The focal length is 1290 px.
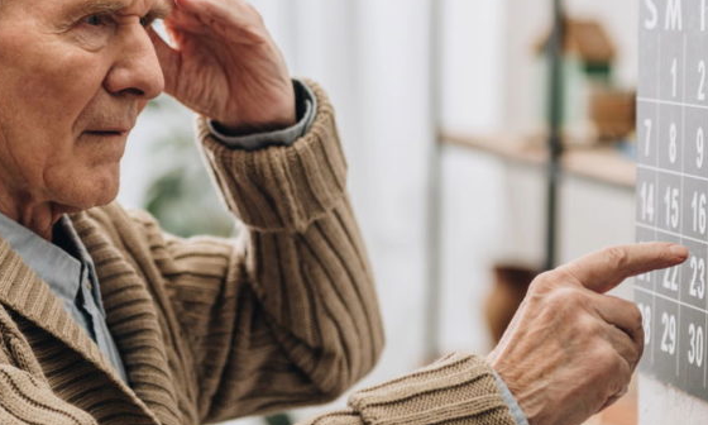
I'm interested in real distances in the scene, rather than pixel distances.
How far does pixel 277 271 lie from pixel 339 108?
1.50 m

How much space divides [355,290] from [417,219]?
1607mm

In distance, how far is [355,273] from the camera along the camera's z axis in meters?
1.43

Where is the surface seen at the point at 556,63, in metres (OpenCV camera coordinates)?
(0.37, -0.27, 2.39)

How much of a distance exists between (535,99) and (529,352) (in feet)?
7.11

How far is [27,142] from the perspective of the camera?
1108 mm

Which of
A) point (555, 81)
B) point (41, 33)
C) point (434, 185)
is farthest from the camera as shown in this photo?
point (434, 185)

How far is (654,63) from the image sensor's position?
1.13m

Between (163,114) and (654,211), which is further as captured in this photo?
(163,114)

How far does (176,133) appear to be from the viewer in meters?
2.50

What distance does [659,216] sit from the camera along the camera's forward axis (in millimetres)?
1134

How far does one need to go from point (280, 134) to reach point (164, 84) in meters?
0.14

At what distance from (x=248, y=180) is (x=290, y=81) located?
125 millimetres

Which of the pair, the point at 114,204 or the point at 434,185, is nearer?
the point at 114,204

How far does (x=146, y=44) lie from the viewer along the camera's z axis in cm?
115

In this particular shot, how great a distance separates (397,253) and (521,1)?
665mm

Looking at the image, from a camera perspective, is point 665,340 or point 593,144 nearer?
point 665,340

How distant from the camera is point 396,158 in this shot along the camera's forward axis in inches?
118

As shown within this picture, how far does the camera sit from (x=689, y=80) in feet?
3.53

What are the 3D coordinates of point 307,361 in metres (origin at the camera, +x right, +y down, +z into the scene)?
(-0.05, 0.17, 1.44)

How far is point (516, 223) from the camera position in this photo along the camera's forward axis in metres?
3.19

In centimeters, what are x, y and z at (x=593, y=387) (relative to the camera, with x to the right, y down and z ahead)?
(18, 13, 98)

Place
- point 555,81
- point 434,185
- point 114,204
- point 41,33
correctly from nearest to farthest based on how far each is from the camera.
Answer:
1. point 41,33
2. point 114,204
3. point 555,81
4. point 434,185
